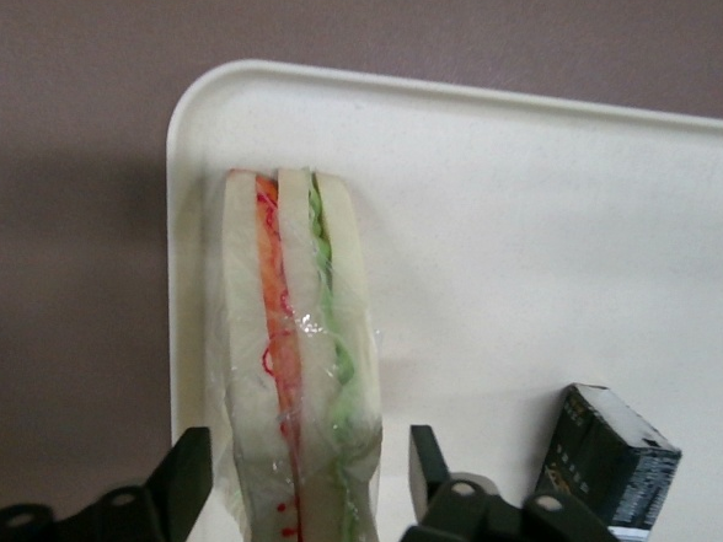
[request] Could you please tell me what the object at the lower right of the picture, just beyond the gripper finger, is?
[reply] It is a small black box with pale printing on it.
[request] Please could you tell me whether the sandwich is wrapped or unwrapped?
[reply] Wrapped in clear plastic.
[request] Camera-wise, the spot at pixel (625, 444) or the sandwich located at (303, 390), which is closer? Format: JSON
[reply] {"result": "sandwich located at (303, 390)"}
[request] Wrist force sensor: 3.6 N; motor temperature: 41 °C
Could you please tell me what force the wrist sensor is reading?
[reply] 3.6 N
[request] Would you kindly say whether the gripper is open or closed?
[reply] It is open.
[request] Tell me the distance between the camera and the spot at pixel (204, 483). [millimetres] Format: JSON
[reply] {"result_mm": 147}
